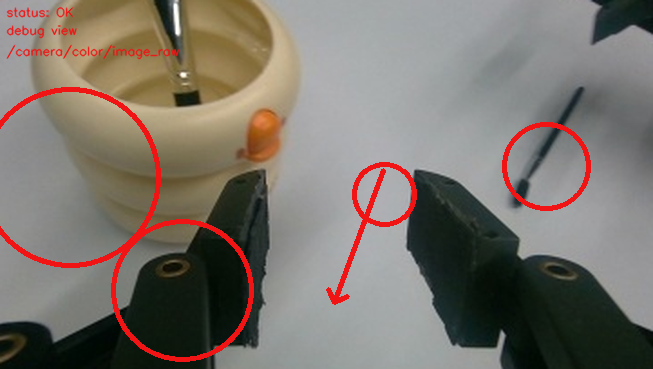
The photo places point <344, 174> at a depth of 25.6 cm.
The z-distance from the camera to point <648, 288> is 27.3 cm.
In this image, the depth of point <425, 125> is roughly 29.7 cm.
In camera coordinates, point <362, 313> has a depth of 21.4 cm.
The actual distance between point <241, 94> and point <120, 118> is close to 4.1 cm.
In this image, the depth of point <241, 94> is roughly 13.8 cm.
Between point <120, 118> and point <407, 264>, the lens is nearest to point <120, 118>.
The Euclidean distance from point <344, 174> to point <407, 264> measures 6.8 cm.
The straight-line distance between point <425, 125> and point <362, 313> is 15.1 cm.
